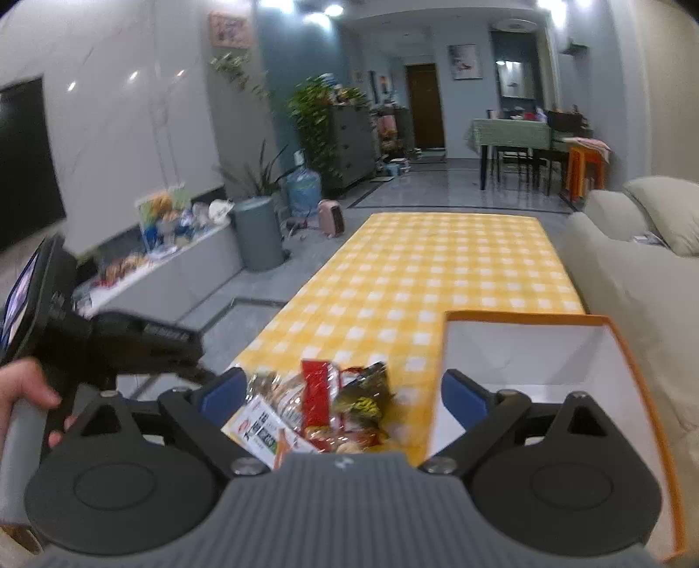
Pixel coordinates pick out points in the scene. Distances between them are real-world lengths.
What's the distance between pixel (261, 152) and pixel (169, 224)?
~0.97 m
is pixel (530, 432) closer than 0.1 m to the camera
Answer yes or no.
Yes.
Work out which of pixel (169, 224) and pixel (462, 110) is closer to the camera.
Pixel (169, 224) is closest.
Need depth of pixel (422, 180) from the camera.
The depth is 3.58 m.
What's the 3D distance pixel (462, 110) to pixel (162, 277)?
That's roughly 4.61 m.
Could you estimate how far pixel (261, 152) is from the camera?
Its depth is about 2.16 m.
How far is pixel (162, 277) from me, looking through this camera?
I'd estimate 1.37 m.
